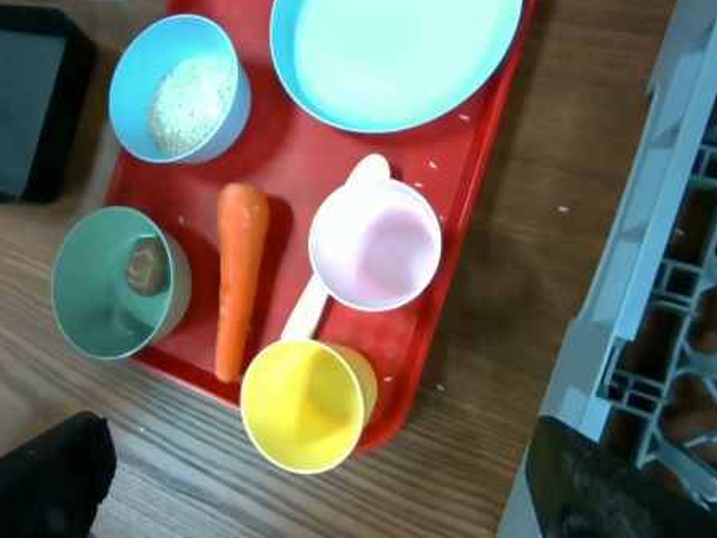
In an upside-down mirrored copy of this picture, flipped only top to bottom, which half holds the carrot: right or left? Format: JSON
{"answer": "left"}
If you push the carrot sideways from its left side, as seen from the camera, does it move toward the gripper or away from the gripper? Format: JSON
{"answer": "toward the gripper"}
